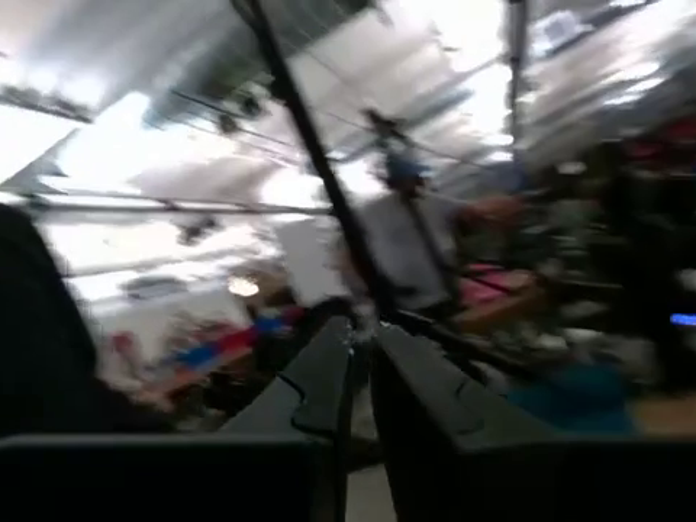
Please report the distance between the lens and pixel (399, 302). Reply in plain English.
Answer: The distance between the lens and pixel (399, 302) is 83 centimetres.
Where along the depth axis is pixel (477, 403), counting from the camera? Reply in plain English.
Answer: In this image, the depth of pixel (477, 403) is roughly 7 centimetres.
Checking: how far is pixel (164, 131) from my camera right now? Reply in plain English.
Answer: From where the picture was taken, pixel (164, 131) is about 328 centimetres away.
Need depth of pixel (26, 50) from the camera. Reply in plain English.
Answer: The distance between the lens and pixel (26, 50) is 211 centimetres.
